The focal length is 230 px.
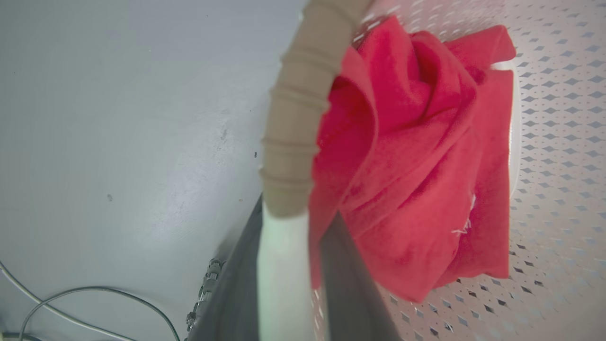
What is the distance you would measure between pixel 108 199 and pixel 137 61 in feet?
0.89

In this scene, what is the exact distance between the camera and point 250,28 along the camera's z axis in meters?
0.42

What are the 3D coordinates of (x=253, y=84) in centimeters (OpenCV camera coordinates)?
(-9.3, -15.2, 44.6)

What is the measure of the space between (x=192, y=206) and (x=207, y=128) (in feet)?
0.53

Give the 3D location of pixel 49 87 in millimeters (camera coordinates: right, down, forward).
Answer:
(-459, -138, 394)

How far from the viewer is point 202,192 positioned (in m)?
0.47

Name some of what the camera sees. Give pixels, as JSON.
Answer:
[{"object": "crumpled red garment", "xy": [407, 165]}]

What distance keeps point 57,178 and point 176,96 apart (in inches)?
11.08

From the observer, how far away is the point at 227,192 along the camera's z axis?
0.47m

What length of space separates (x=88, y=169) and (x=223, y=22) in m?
0.38

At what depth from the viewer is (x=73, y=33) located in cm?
38.2

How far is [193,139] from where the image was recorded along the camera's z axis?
44.8cm

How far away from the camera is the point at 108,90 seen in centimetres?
41.1

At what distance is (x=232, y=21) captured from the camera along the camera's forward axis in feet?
1.37

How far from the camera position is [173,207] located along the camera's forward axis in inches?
18.23
